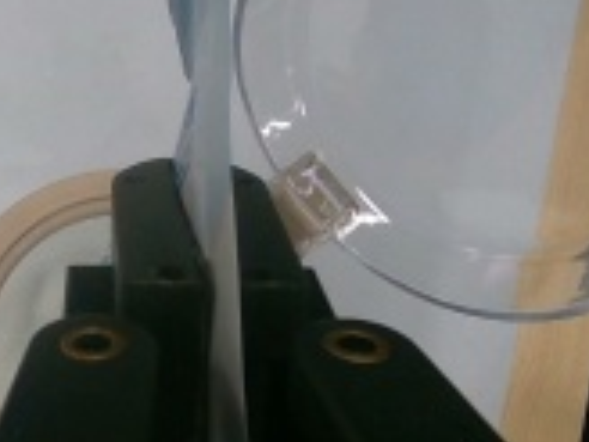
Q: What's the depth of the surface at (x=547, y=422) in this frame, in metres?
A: 0.307 m.
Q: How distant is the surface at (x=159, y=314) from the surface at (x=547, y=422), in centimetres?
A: 25.4 cm.
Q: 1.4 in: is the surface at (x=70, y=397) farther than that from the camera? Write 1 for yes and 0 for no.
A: 1
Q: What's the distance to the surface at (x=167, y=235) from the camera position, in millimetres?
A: 95 mm.
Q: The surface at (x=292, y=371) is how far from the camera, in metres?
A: 0.078 m.
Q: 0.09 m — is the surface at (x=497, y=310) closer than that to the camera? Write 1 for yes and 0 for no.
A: 0
